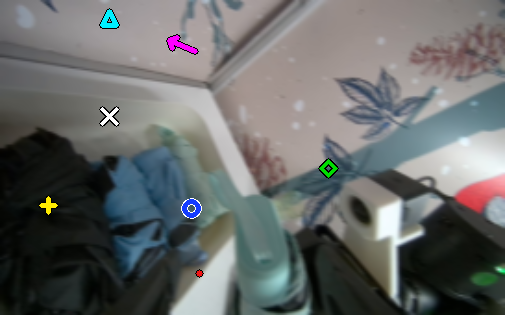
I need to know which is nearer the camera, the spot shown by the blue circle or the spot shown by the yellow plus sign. The spot shown by the yellow plus sign.
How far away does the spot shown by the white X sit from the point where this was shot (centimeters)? 26.5 centimeters.
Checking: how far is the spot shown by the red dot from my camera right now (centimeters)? 23.7 centimeters.
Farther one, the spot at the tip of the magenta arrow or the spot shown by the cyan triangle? The spot at the tip of the magenta arrow.
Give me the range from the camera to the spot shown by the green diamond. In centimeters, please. 58.3 centimeters.
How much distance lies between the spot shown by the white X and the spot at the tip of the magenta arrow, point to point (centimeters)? 26.1 centimeters.
